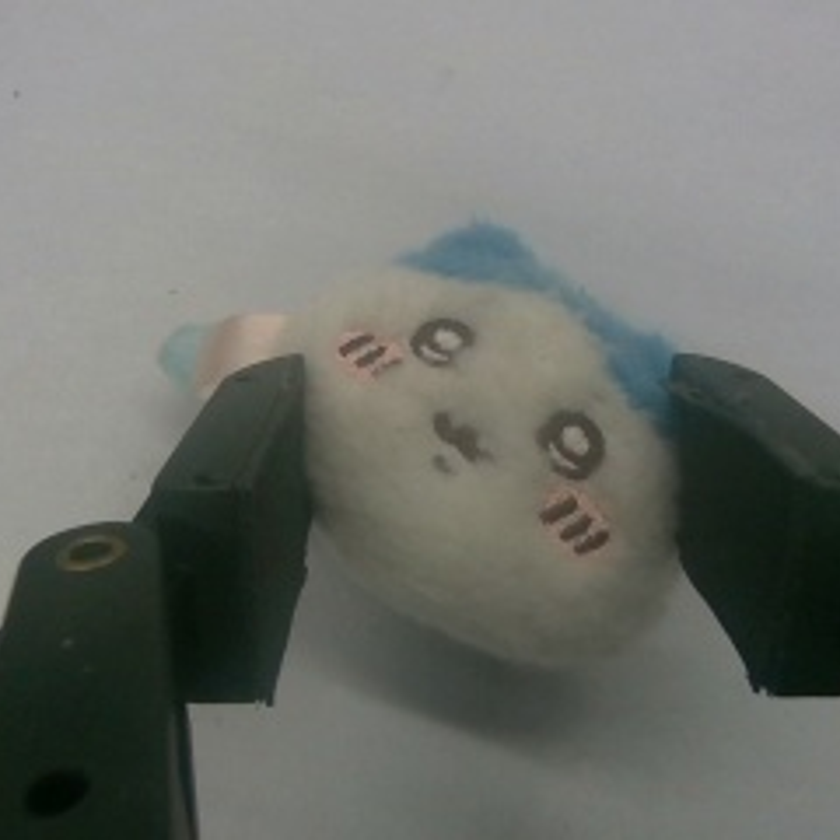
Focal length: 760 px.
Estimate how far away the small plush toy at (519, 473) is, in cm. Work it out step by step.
Physical span ≈ 5.8 cm
Edges: (346, 280), (650, 619)
Span in the image = √((650 − 346)² + (619 − 280)²) = 455 px
Depth = focal length × physical span ÷ span in the image = 760 × 5.8 ÷ 455 = 9.7 cm
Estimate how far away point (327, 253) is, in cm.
15.7
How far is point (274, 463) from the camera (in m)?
0.08
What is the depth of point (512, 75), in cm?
17.9
